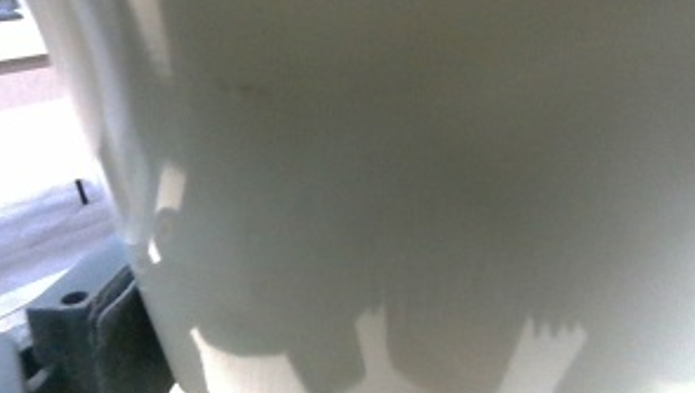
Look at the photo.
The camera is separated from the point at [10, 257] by 1.75 m.
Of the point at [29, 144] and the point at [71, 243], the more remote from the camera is the point at [71, 243].
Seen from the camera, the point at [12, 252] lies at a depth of 1.77 m.
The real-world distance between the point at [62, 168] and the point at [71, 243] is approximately 0.46 m.
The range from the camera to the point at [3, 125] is 1.31 m.
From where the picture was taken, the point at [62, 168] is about 1.44 m away.
